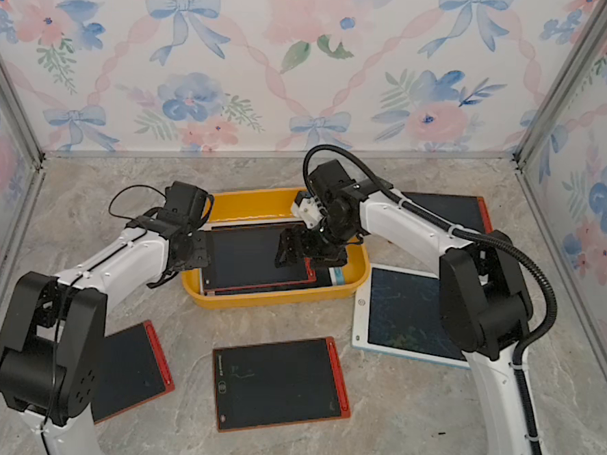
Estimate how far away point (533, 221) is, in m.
1.120
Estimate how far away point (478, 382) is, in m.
0.638
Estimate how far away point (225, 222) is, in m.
1.108
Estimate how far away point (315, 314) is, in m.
0.967
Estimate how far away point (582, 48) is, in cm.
101.3
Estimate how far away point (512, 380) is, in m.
0.620
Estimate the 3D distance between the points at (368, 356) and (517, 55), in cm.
69.1
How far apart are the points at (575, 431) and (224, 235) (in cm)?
70.7
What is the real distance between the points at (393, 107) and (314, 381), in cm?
63.3
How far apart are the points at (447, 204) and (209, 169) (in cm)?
54.7
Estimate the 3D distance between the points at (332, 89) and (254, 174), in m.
0.259
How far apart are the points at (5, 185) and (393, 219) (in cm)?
87.6
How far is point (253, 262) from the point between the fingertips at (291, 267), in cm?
8.1
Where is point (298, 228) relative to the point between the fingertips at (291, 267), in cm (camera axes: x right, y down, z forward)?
0.7, -7.9, -7.7
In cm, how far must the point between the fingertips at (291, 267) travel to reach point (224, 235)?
16.9
